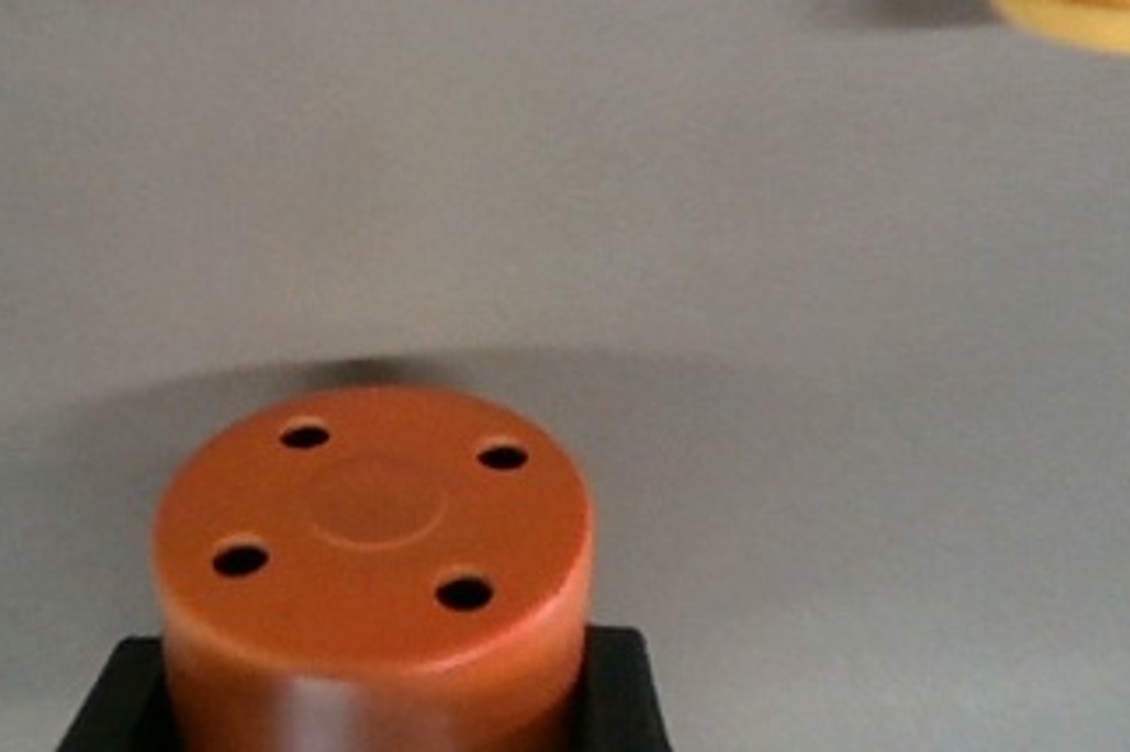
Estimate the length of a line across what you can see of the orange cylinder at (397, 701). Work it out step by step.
Real size ≈ 3.9 cm
Endpoints: (176, 701), (571, 701)
Size in the image = 571 - 176 = 395 px
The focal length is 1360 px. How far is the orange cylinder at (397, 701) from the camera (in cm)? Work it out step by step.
Distance = focal length × real size / size in the image = 1360 × 3.9 / 395 = 13.4 cm
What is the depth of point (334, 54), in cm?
15.0
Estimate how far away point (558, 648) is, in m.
0.131
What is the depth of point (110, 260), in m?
0.157
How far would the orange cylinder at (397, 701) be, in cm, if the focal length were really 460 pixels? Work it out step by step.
Distance = focal length × real size / size in the image = 460 × 3.9 / 395 = 4.5 cm
